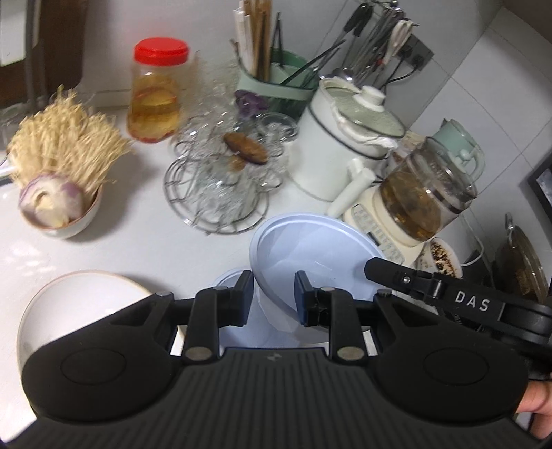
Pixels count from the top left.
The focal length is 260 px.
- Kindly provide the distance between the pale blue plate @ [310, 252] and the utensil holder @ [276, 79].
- 35.5 cm
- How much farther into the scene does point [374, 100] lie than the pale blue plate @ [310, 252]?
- 16.1 cm
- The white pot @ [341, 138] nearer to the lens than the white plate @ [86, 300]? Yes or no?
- no
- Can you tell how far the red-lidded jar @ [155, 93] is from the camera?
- 35.4 cm
